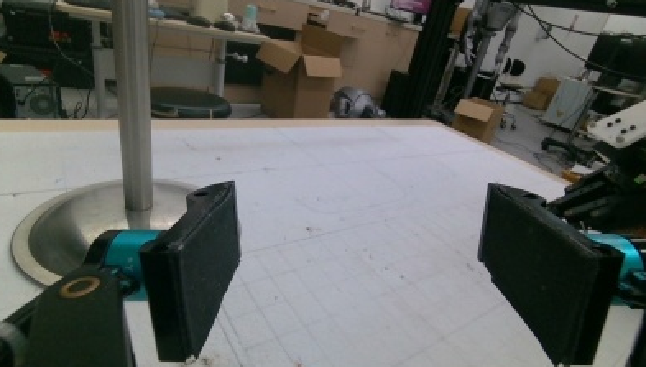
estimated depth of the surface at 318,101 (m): 2.399
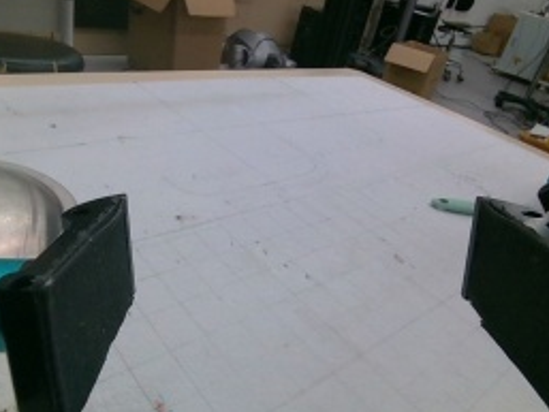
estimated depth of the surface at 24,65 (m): 1.050
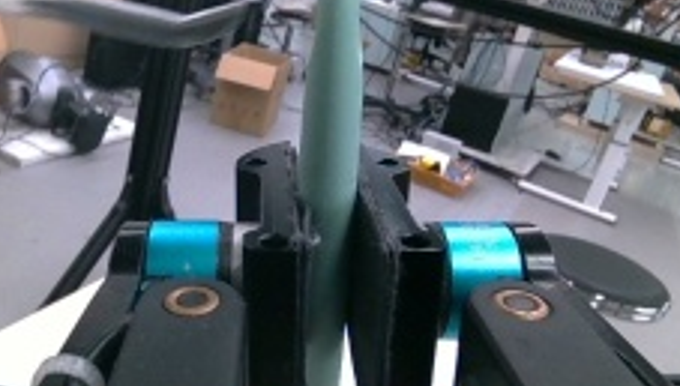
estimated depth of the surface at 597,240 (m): 3.096
